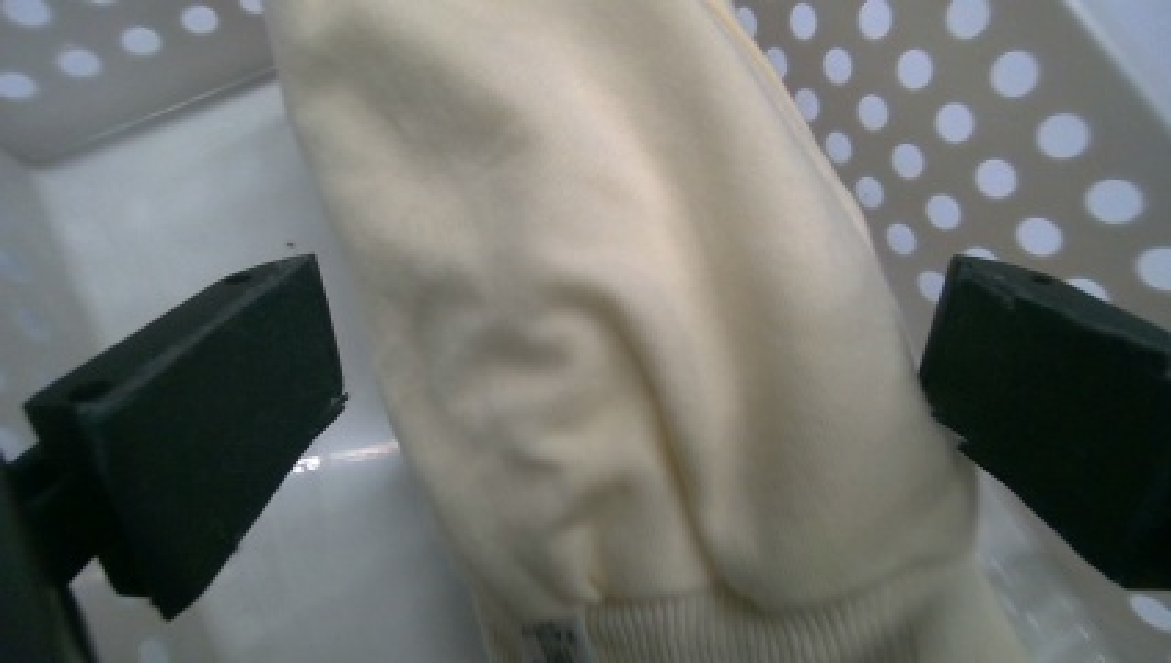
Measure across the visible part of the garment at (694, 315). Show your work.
Physical size ≈ 8.8 cm
Endpoints: (391, 415), (874, 256)
Size in pixels = √((874 − 391)² + (415 − 256)²) = 508 px
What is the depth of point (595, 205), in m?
0.09
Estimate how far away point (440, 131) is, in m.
0.10
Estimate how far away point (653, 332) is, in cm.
8.8
